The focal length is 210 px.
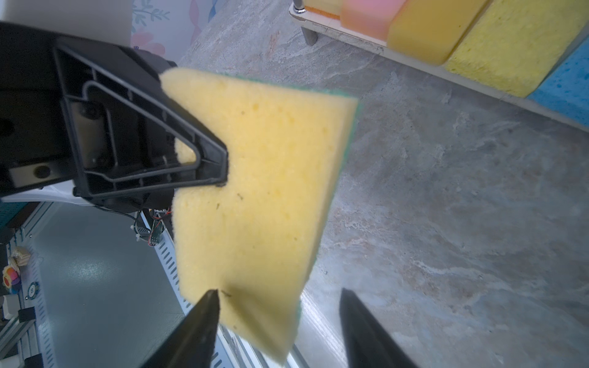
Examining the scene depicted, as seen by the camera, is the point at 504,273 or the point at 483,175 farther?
the point at 483,175

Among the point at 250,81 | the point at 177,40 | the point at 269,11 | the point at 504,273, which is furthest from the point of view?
the point at 177,40

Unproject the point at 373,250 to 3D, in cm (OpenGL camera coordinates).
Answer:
(12.9, -8.5, -28.0)

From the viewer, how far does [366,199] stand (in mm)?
297

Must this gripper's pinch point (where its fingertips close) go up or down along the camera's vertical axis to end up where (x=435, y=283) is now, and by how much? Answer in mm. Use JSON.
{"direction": "down", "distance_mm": 63}

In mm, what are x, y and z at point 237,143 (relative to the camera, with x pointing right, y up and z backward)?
(-15, 14, -75)

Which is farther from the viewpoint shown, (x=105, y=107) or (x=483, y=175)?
(x=483, y=175)

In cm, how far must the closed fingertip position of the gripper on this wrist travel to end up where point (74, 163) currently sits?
11.2

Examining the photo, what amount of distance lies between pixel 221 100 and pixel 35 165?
0.274 ft

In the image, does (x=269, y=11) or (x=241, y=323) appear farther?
(x=269, y=11)

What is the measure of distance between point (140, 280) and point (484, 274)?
0.54m

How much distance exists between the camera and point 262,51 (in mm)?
422

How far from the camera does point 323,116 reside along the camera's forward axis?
0.06 m

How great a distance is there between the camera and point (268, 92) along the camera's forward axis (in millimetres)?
67

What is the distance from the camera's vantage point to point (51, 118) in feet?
0.28

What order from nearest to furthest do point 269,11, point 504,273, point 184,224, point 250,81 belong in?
1. point 250,81
2. point 184,224
3. point 504,273
4. point 269,11

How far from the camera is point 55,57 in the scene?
0.255ft

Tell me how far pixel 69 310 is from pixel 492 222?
2.590ft

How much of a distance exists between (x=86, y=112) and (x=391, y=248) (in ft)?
1.04

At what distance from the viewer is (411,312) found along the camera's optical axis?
0.829 ft

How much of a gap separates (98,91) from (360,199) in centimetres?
29.4

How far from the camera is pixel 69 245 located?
512 mm

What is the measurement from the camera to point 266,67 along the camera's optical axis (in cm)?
41.1

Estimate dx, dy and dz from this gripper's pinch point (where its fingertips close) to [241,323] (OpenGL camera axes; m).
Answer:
(-0.016, -0.011, -0.003)

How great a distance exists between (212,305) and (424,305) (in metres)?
0.28

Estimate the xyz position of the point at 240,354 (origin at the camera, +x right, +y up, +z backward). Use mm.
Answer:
(-57, -242, -313)

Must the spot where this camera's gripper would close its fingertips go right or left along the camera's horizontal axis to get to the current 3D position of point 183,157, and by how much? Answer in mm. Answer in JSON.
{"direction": "left", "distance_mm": 39}
